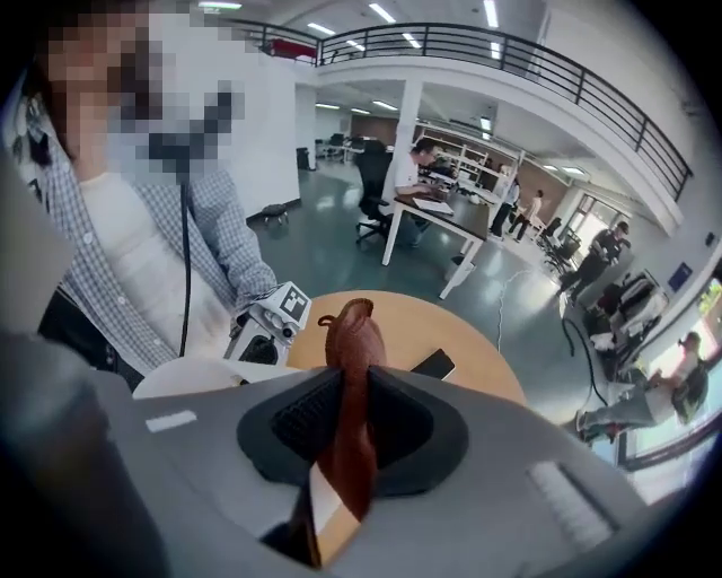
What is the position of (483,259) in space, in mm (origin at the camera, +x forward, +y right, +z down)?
(2244, 1897, -379)

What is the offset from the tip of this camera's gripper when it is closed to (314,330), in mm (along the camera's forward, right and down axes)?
(391, -131, 88)

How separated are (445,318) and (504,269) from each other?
8.345 ft

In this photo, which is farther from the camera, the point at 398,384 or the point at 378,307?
the point at 378,307

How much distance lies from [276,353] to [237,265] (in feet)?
0.668

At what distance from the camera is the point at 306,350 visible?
1.481 ft

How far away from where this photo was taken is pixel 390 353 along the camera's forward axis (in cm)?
47.1

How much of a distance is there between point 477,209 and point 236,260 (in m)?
2.083

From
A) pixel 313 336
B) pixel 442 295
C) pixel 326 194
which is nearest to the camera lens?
pixel 313 336

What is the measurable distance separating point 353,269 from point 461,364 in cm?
144.0

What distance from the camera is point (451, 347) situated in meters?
0.499

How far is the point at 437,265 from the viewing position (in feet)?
6.391

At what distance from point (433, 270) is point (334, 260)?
1.152m

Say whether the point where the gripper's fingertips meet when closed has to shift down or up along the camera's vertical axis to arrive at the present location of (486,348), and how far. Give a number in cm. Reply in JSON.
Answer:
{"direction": "down", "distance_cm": 17.8}

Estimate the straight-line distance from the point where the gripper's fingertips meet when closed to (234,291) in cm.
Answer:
39.6

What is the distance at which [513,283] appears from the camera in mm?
1956

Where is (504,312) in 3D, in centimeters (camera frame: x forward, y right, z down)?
(159.4, 168.2, 32.8)

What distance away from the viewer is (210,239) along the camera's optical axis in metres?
0.290

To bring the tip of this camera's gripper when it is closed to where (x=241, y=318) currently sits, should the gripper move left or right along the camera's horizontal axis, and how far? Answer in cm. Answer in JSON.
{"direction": "left", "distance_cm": 20.5}

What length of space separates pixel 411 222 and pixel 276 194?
218.2 cm

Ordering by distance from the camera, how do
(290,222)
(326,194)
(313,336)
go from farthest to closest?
(326,194)
(290,222)
(313,336)

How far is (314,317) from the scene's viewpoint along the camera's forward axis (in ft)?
1.725

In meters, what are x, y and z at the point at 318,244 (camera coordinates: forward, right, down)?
(2.023, -0.501, -0.485)

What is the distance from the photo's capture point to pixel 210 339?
1.110 ft

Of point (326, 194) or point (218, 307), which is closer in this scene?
point (218, 307)

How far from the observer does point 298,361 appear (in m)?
0.426

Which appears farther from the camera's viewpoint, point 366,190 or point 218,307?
point 366,190
